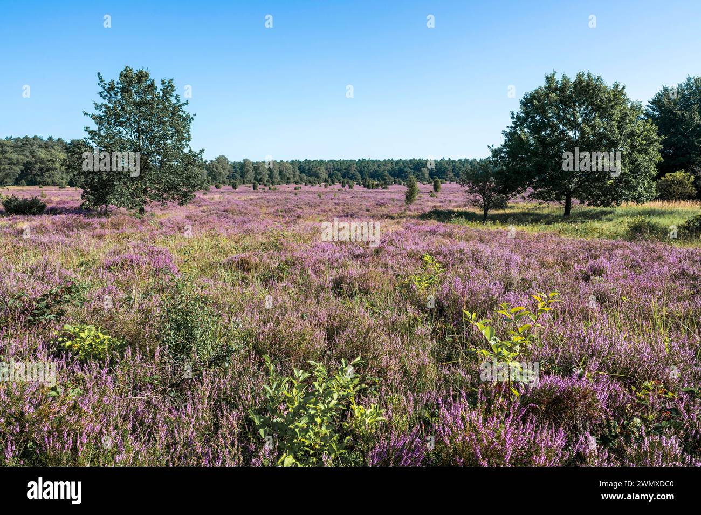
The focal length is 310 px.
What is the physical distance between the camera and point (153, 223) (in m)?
14.0

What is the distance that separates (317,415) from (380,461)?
45 centimetres

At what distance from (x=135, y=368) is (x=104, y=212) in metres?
18.9

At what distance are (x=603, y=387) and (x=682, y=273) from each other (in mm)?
6128

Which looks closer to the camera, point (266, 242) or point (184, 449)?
point (184, 449)

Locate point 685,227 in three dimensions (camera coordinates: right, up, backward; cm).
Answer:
(1274, 114, -1165)

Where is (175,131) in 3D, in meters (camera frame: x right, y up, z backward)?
(-10.99, 7.91, -19.22)

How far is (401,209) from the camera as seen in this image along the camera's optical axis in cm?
2767

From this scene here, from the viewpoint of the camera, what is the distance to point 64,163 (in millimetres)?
17188

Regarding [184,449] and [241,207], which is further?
[241,207]

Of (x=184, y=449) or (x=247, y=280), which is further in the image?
(x=247, y=280)

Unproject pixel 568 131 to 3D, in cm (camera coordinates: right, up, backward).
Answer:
(1359, 786, -1911)

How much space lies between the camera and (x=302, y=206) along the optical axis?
28.5m

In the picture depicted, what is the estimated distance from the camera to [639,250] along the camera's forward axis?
27.1ft

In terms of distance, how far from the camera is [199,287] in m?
4.62

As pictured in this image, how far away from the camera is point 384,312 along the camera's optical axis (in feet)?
13.8

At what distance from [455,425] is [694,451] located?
4.71 feet

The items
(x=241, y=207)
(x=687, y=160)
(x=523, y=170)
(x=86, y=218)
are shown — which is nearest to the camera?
(x=86, y=218)

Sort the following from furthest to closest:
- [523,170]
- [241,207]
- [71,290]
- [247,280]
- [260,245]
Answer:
[241,207] > [523,170] > [260,245] > [247,280] > [71,290]

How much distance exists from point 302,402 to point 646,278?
23.6 ft

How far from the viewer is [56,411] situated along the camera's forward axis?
6.09 feet

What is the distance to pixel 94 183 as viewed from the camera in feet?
55.6

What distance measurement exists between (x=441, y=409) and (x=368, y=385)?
86 centimetres
